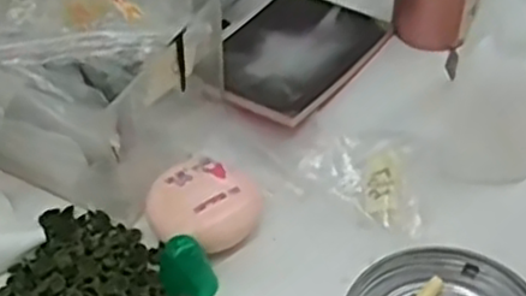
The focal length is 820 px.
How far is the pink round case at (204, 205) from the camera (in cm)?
35.8
